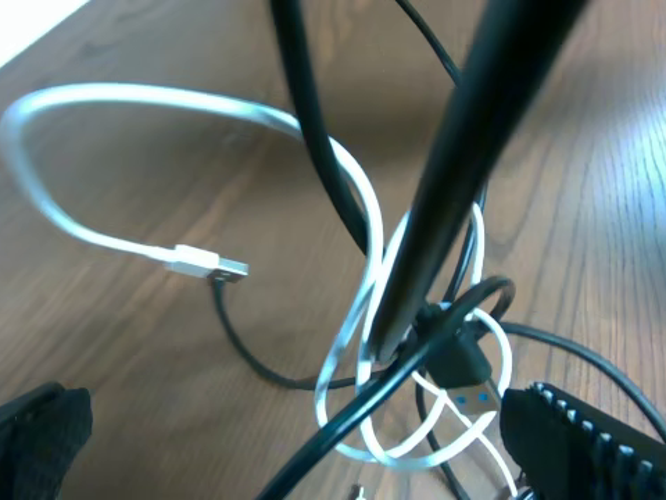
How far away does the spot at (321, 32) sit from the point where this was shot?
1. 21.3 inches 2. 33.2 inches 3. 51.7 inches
1
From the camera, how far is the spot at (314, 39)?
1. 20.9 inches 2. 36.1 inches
1
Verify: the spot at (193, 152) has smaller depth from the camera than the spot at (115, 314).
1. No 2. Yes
1
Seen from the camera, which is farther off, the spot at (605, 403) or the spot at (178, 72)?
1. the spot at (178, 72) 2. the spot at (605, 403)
1
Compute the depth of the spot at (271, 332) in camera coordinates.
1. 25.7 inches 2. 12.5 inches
2
